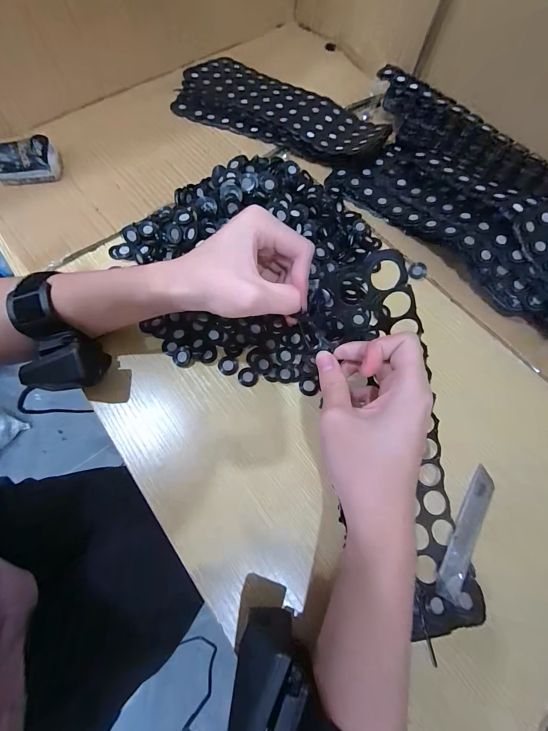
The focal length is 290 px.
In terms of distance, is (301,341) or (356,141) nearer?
(301,341)

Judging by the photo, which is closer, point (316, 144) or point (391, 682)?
point (391, 682)

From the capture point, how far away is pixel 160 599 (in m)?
0.338

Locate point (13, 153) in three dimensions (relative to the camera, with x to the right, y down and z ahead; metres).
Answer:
(-0.303, -0.246, 0.338)

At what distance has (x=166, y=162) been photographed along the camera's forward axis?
378mm

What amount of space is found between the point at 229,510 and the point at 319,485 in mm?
78

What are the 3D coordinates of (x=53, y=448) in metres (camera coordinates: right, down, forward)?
(-0.712, 0.267, 0.940)

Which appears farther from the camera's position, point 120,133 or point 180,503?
point 120,133

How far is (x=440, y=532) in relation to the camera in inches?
9.39

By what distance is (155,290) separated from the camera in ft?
0.689

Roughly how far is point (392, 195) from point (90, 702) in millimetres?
623

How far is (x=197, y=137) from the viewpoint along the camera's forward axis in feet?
1.316

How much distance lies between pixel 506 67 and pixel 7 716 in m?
0.963

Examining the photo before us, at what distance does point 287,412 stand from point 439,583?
0.175m

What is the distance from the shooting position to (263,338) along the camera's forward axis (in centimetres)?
29.1

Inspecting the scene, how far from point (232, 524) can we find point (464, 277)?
345 millimetres

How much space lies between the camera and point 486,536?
0.782 feet

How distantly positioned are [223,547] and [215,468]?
0.060m

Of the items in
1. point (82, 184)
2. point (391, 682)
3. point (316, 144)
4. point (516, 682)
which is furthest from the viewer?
point (316, 144)

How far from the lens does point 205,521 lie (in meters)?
0.235

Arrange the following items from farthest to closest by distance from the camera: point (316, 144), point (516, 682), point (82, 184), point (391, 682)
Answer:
1. point (316, 144)
2. point (82, 184)
3. point (516, 682)
4. point (391, 682)

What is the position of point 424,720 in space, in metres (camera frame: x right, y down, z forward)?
(0.100, 0.236, 0.193)

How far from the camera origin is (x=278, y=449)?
10.19 inches
